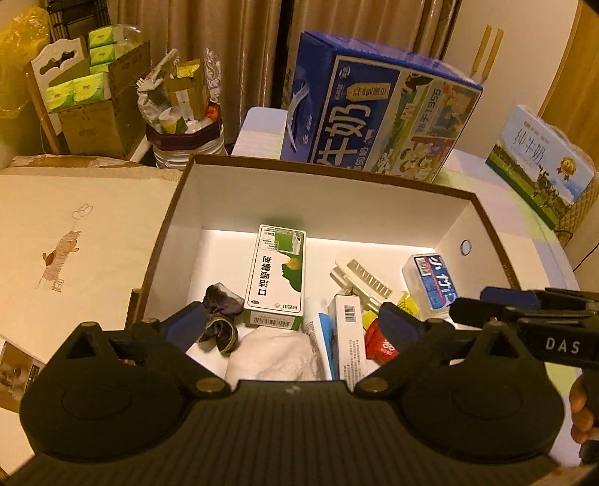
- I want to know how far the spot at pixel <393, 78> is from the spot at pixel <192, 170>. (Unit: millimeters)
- approximately 250 millimetres
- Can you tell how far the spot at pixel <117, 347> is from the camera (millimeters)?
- approximately 76 millimetres
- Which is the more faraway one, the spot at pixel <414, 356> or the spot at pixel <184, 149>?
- the spot at pixel <184, 149>
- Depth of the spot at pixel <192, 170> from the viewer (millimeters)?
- approximately 261 millimetres
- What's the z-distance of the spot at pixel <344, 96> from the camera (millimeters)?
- approximately 282 millimetres
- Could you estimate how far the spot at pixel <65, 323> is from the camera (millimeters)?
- approximately 465 millimetres
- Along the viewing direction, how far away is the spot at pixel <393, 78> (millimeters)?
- approximately 275 millimetres
